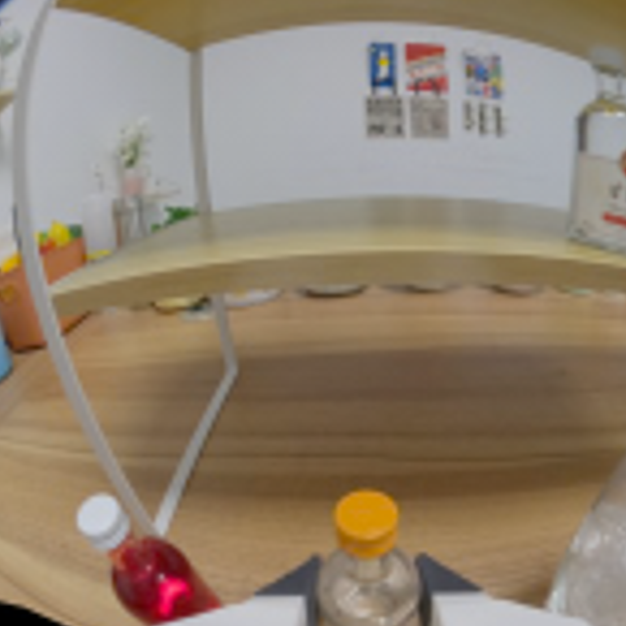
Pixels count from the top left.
Operator: How far does the orange-capped bottle seen at (369,593) lie from the point of view of this shot?
a. 0.084 metres
b. 0.183 metres
c. 0.124 metres
Robot: a
Operator: I'd like the distance from the camera to the desk seen at (416,412).
a. 0.283 metres
b. 0.539 metres
Robot: a
Operator: Can you tell how far pixel (580,161) is from the camera?
a. 0.456 metres
b. 0.116 metres
c. 0.183 metres
d. 0.289 metres
Robot: b
Operator: Depth of pixel (295,399) from the viewer?
a. 0.630 metres
b. 0.318 metres
Robot: b
Operator: Distance from the orange-capped bottle seen at (369,593) to the desk seen at (416,412)?
a. 0.211 metres
b. 0.054 metres
c. 0.027 metres
d. 0.107 metres
Robot: a
